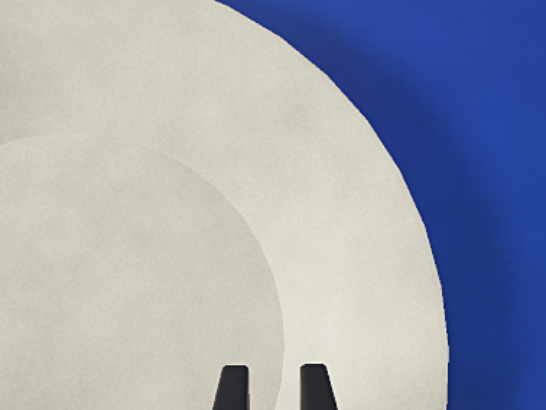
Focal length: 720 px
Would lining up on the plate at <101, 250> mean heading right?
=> nope
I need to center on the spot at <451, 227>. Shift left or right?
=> right
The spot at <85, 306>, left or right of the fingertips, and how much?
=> left by 5.6 cm
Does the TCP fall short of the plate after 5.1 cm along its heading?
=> yep
